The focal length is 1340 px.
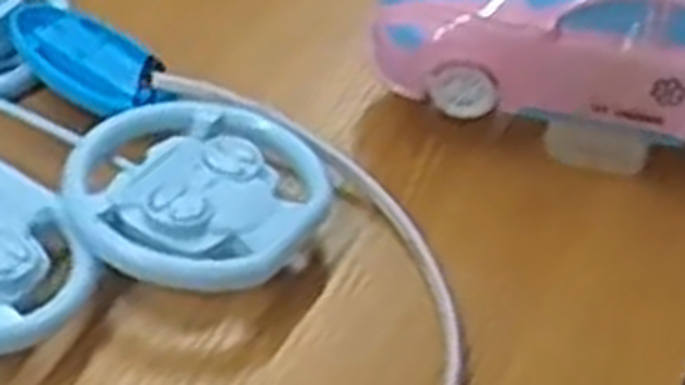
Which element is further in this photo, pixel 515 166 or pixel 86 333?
pixel 515 166

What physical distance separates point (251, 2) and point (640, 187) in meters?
0.256

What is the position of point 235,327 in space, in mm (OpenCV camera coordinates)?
(-43, 54, 531)

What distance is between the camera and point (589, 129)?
1.858 ft

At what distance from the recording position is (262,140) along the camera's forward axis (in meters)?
0.558

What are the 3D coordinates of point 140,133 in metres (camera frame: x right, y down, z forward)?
(-0.084, -0.024, 0.554)

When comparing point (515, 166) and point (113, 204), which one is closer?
point (113, 204)

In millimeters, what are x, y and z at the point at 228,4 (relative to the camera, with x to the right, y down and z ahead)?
(-63, -103, 738)

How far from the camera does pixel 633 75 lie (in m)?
0.542

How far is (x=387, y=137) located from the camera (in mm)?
602

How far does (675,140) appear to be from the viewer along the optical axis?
55.9 centimetres

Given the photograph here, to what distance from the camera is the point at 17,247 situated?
1.627 feet

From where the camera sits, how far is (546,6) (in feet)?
1.778

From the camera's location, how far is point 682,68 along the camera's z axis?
0.537m

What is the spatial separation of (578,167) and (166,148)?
0.592ft

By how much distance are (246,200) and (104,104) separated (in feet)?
0.307

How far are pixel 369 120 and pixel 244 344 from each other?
13.6 centimetres

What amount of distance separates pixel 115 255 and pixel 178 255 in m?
0.024

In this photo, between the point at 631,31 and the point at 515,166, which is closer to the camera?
the point at 631,31

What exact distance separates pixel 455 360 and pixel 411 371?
1.7cm

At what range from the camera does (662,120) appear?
549 mm
